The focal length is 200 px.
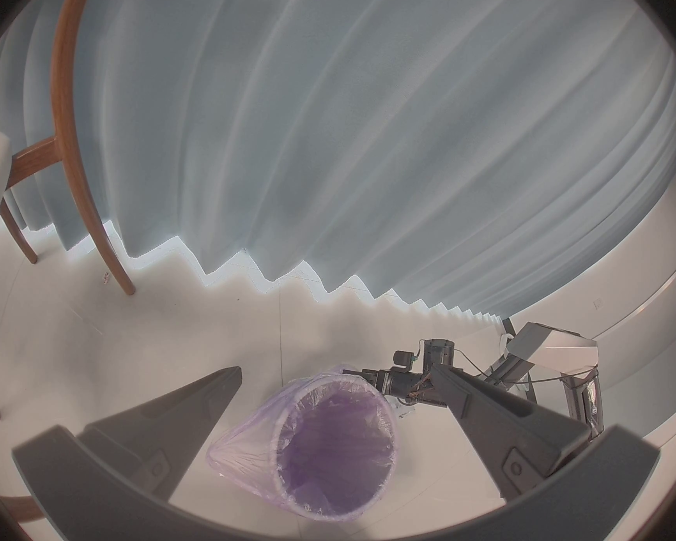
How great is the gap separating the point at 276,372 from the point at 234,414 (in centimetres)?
14.6

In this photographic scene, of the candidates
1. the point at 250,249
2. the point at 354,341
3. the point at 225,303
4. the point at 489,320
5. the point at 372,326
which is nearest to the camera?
the point at 225,303

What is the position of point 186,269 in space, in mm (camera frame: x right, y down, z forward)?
(-404, -3, 457)

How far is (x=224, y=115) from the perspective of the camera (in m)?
0.21

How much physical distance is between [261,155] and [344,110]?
0.15 metres

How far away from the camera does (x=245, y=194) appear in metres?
0.36

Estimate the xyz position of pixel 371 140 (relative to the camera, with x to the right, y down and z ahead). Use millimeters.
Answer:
(50, -191, 263)

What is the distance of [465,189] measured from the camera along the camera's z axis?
1.527 ft

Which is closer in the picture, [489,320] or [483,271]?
[483,271]

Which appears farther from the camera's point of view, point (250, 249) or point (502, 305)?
point (502, 305)

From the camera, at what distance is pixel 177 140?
10.56 inches

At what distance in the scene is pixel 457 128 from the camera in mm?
304

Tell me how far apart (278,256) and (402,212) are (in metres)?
0.31

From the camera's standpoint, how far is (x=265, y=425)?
0.692ft

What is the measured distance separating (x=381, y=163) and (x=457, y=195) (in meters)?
0.25

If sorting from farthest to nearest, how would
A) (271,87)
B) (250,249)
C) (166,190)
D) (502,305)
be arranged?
(502,305) > (250,249) > (166,190) > (271,87)

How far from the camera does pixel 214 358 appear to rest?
0.40m

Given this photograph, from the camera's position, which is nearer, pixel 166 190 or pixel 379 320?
pixel 166 190

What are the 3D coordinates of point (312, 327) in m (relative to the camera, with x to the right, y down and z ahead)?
(-0.077, 0.173, 0.591)

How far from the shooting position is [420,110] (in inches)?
12.05

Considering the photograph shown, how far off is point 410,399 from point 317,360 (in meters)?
0.29

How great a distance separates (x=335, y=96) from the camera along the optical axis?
0.26 metres

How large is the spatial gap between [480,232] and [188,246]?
0.88 m
